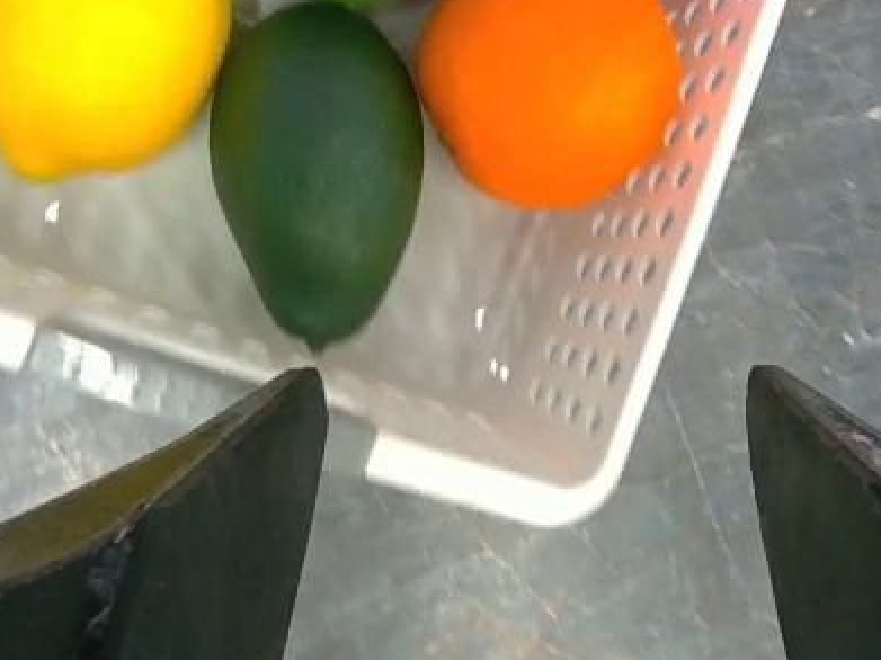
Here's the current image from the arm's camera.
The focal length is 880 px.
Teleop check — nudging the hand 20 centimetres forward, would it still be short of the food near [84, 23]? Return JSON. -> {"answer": false}
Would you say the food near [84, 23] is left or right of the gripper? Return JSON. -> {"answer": "left"}
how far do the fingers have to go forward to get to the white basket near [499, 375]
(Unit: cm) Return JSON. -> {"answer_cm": 9}
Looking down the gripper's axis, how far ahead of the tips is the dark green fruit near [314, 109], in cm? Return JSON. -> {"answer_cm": 11}
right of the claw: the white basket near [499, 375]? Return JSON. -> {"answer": false}
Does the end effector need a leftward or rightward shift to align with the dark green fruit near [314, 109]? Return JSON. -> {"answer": "left"}
